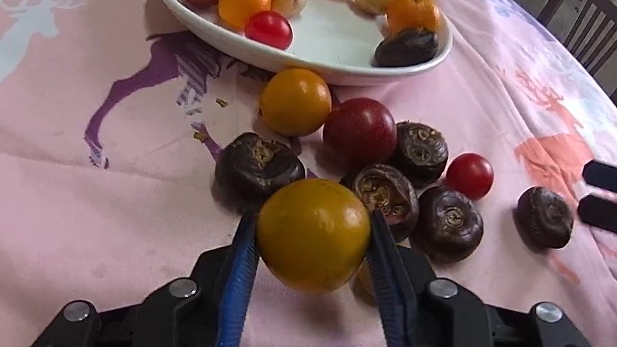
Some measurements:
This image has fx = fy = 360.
Between the round yellow-orange fruit and the white oval plate, the nearer to the camera turns out to be the round yellow-orange fruit.
